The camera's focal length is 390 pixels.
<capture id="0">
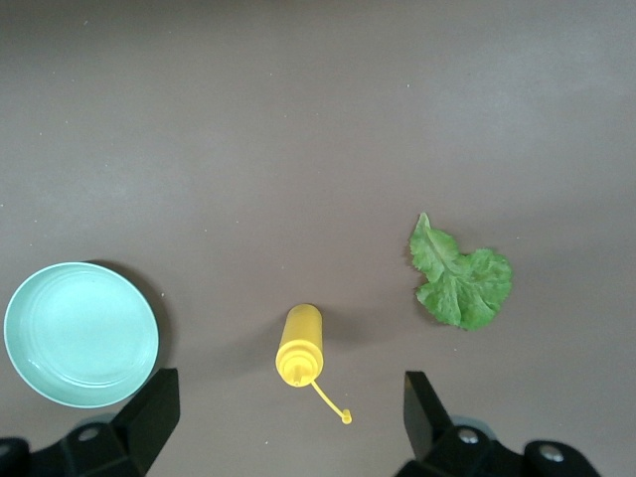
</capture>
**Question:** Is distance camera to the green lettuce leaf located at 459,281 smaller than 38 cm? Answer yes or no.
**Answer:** no

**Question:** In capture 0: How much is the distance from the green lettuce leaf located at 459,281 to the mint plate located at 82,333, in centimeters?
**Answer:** 51.0

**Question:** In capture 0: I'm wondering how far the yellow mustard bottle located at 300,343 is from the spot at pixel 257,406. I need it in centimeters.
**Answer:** 21.4

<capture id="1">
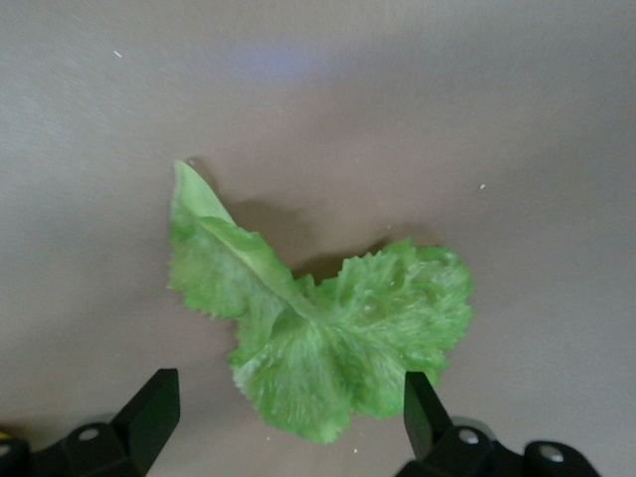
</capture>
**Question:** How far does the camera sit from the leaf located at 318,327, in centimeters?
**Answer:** 19.1

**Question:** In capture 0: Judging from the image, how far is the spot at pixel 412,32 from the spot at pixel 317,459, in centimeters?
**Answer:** 59.1

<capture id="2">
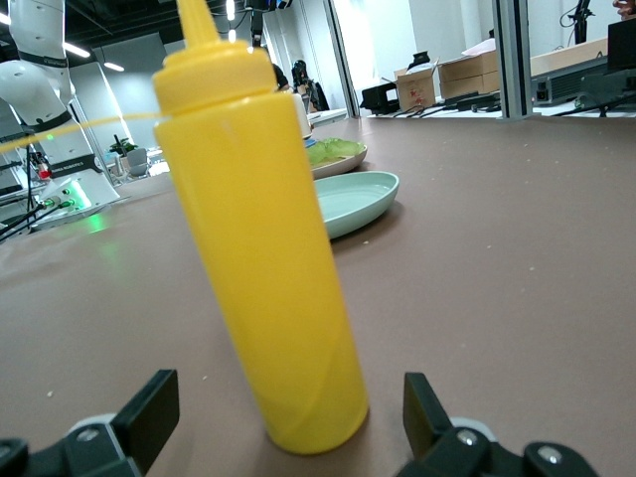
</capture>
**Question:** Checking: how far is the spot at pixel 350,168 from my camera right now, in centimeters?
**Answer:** 65.9

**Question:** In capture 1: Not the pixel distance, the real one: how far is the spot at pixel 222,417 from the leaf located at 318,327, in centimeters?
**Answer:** 8.6

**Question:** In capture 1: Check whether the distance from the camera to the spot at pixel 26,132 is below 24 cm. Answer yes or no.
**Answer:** yes

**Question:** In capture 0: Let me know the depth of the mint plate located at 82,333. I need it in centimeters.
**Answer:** 51.5

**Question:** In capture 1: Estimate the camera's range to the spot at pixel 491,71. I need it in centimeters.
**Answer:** 15.9

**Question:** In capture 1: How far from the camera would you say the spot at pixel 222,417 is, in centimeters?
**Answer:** 22.0

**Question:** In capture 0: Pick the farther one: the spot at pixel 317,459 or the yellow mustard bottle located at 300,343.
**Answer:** spot at pixel 317,459

